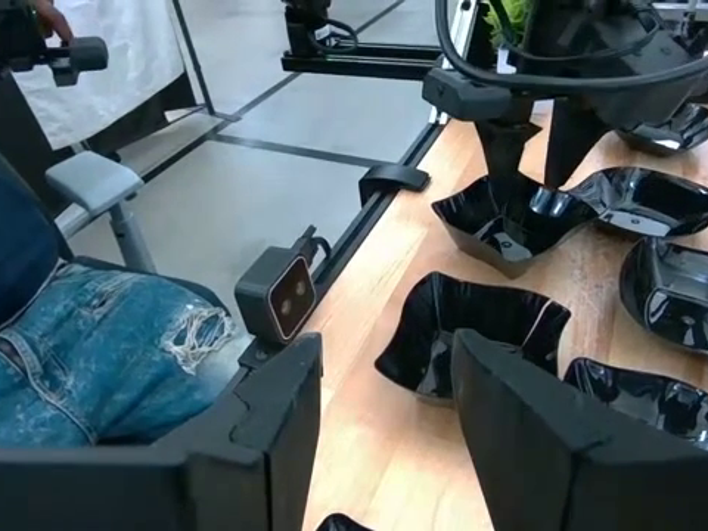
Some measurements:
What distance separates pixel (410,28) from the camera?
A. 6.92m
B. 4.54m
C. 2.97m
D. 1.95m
C
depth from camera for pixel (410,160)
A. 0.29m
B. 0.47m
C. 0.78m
B
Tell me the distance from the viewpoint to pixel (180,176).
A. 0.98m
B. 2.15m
B
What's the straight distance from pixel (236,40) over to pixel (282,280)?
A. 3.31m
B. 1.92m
A
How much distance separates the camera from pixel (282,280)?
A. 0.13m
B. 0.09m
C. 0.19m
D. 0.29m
D
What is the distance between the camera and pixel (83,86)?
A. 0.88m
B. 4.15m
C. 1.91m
C
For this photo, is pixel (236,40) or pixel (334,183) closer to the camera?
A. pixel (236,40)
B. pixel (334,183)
B
